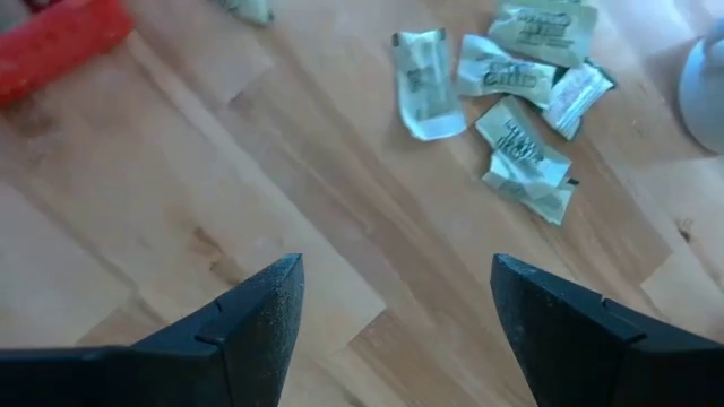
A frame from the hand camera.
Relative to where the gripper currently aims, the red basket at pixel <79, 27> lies 142 millimetres left and 73 millimetres up.
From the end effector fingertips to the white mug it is 239 millimetres.
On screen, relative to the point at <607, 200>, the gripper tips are lower.
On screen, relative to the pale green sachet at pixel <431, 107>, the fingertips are lower.
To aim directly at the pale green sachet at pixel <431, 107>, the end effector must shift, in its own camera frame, up.
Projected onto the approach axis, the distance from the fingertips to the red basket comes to 88 millimetres.
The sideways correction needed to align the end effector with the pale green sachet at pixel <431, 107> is 26 millimetres right.
